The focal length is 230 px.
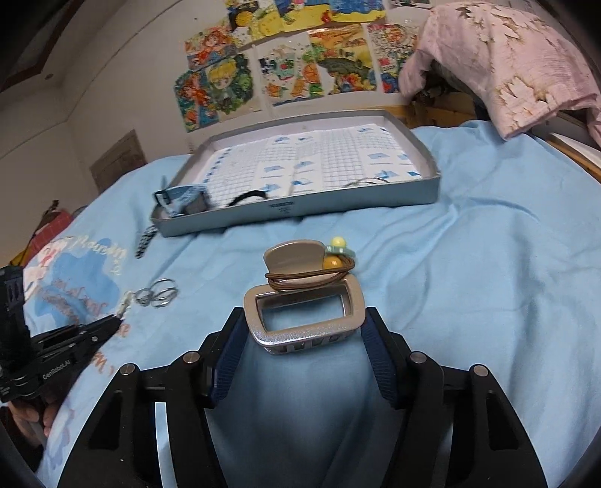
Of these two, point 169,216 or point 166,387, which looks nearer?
point 166,387

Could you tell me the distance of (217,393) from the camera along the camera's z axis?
63 millimetres

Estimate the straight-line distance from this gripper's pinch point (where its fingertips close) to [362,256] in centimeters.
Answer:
6.1

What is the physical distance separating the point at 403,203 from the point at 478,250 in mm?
108

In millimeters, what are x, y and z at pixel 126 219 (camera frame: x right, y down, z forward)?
(-286, -56, 295)

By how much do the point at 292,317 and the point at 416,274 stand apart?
78 mm

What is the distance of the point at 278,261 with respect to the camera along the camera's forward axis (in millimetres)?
115

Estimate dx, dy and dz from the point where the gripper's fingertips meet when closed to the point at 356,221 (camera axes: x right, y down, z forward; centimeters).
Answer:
(4.7, -6.5, 7.3)

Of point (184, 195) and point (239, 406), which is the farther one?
point (184, 195)

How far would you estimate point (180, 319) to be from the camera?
14.9 centimetres

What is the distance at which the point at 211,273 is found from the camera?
7.56 inches

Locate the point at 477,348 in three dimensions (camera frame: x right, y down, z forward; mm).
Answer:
(77, 42, 73)

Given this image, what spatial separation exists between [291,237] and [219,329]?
11.2 cm

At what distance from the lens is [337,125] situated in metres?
0.368

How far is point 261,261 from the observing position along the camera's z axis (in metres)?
0.187

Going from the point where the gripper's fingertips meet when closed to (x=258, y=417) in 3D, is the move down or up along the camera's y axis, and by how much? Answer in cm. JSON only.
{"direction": "down", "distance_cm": 4.3}

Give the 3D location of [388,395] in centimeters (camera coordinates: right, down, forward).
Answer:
(3.1, 5.0, 6.6)

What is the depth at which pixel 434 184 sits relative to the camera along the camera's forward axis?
0.189m

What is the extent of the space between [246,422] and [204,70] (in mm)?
1405

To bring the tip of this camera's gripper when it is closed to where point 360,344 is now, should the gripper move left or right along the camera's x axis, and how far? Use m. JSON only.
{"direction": "right", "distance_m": 0.030}

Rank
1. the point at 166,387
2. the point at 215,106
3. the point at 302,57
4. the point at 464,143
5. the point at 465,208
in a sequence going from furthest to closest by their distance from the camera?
the point at 215,106
the point at 302,57
the point at 464,143
the point at 465,208
the point at 166,387

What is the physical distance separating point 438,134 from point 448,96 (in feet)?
1.625

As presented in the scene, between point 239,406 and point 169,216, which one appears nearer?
point 239,406

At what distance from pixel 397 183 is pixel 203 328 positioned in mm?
197

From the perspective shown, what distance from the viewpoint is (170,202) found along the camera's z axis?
266mm

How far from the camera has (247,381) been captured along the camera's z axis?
104mm

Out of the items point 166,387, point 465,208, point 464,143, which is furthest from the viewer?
point 464,143
